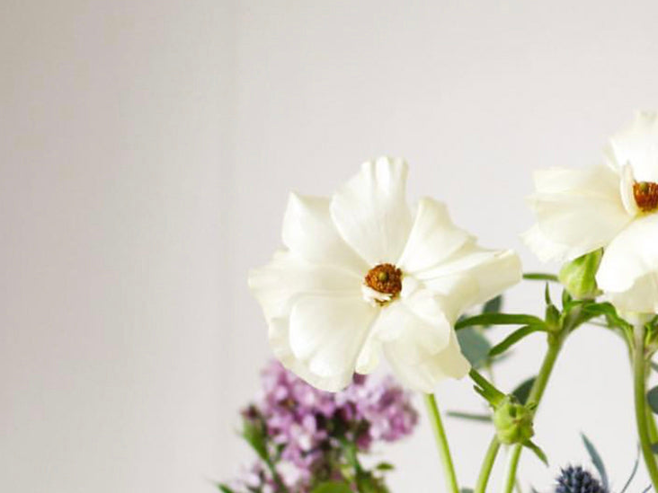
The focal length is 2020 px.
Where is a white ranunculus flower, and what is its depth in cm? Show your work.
Location: (376, 283)
Edge pixels: (259, 300), (520, 261)
Size in the image = √((520 - 259)² + (300 - 261)²) = 264 px
Actual size ≈ 8.3 cm
Depth = focal length × actual size / size in the image = 2020 × 8.3 / 264 = 63.5 cm
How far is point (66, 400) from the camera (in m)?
0.907
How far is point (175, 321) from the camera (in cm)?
90.3
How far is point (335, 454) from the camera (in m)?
0.748
